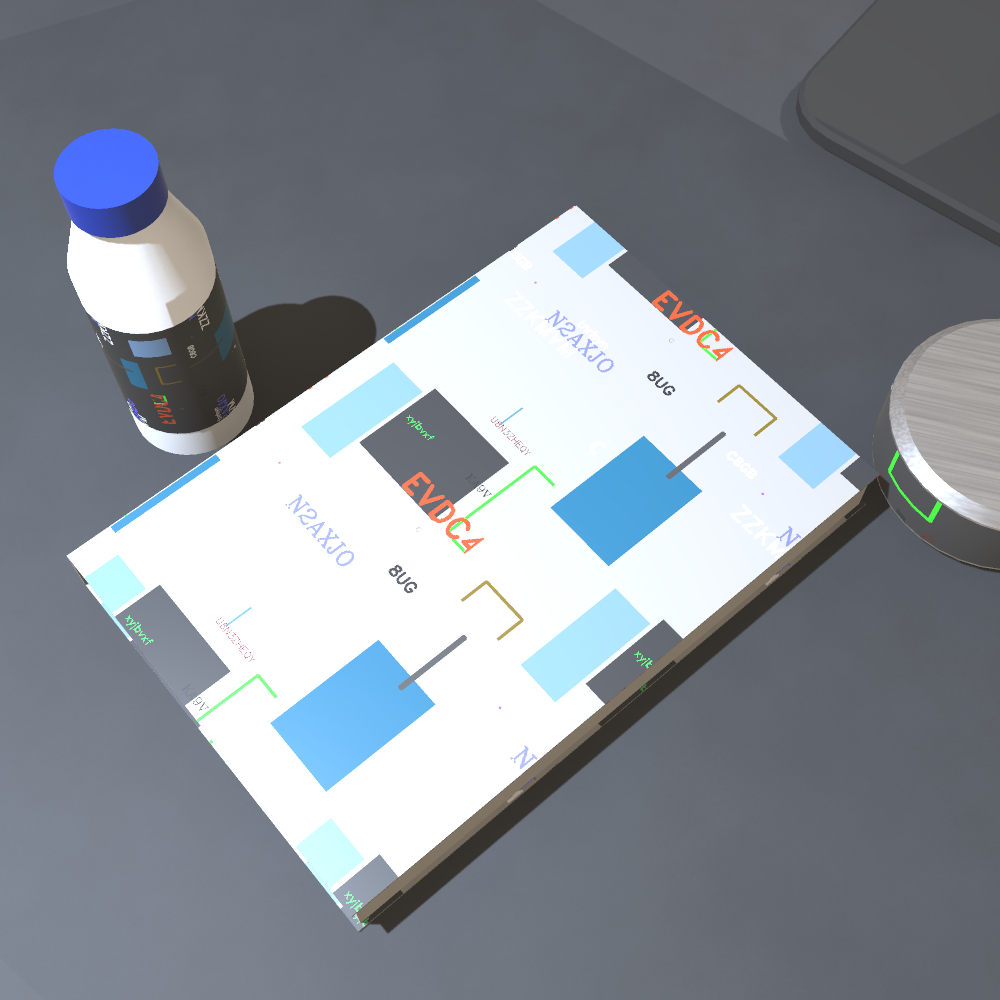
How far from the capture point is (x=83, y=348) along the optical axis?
53.4 cm

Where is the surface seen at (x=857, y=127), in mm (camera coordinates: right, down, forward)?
(143, -149, 569)

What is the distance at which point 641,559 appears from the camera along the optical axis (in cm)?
46.6

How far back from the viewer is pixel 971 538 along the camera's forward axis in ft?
1.542

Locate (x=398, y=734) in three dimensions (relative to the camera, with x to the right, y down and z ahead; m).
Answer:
(-0.031, 0.072, 0.438)

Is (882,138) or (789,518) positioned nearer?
(789,518)

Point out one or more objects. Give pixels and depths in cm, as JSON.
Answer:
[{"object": "bottle", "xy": [152, 294], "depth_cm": 43.2}]

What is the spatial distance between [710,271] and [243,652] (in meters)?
0.233

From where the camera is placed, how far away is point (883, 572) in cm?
48.7

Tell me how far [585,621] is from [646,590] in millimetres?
23

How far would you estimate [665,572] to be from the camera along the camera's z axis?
46.4 cm

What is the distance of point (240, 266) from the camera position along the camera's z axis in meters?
0.551

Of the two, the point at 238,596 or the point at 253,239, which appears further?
the point at 253,239

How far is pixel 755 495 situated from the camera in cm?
47.7

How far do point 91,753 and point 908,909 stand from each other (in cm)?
26.1

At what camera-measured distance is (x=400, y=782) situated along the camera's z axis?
0.431m

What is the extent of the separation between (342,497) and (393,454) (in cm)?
2.3

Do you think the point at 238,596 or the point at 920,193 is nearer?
the point at 238,596
